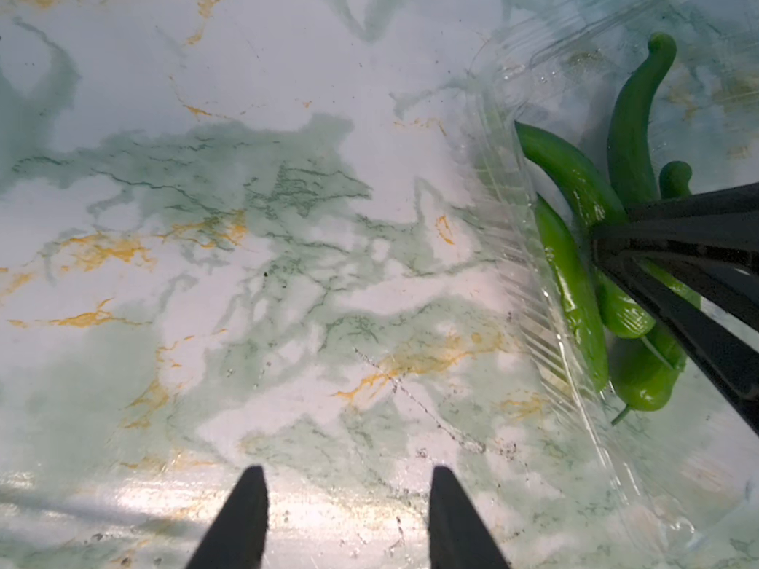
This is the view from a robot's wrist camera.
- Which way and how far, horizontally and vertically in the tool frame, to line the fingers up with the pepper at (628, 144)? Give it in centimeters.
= right by 12.1 / up by 2.1
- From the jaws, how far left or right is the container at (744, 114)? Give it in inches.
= right by 7.8
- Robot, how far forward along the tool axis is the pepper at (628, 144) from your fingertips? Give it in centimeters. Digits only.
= 13.3
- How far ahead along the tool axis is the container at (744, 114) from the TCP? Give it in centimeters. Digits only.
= 17.1
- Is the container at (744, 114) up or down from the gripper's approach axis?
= up
